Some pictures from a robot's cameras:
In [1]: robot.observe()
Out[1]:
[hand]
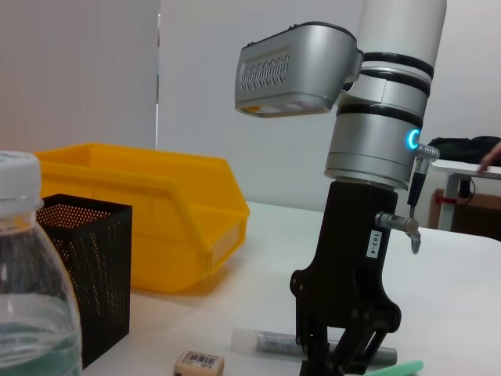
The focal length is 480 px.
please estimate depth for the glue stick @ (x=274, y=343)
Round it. Approximately 37 cm
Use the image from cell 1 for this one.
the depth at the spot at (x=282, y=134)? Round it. Approximately 82 cm
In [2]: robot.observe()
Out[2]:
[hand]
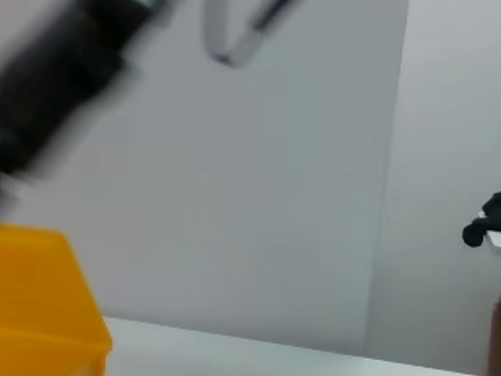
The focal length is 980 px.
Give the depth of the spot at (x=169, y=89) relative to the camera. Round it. Approximately 82 cm
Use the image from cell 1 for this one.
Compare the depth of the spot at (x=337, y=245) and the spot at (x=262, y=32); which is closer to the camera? The spot at (x=337, y=245)
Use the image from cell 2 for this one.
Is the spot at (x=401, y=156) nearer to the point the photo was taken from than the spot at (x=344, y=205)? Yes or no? No
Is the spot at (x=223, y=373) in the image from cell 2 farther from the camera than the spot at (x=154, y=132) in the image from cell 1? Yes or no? No
